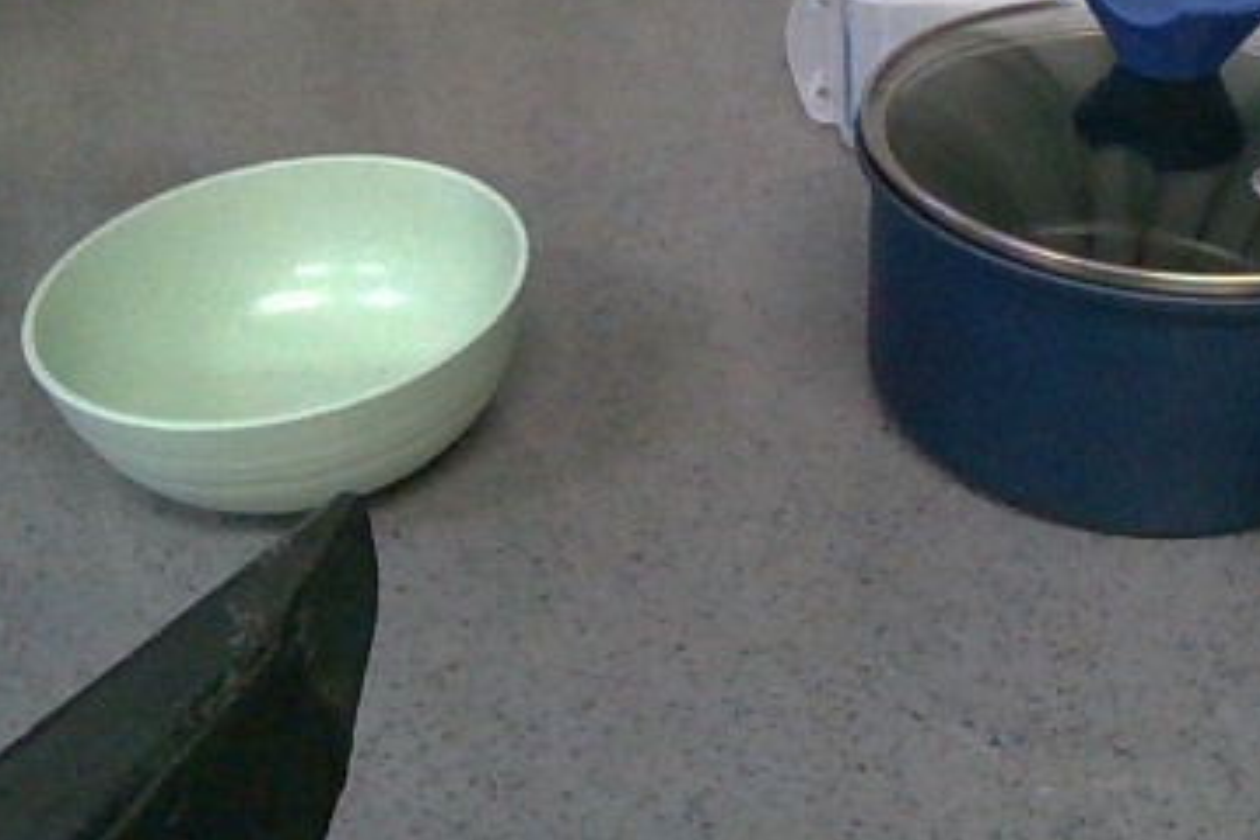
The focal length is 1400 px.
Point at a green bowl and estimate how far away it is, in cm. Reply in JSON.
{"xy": [281, 334], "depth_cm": 43.4}
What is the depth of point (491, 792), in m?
0.306
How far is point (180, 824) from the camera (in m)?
0.074
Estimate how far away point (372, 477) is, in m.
0.362
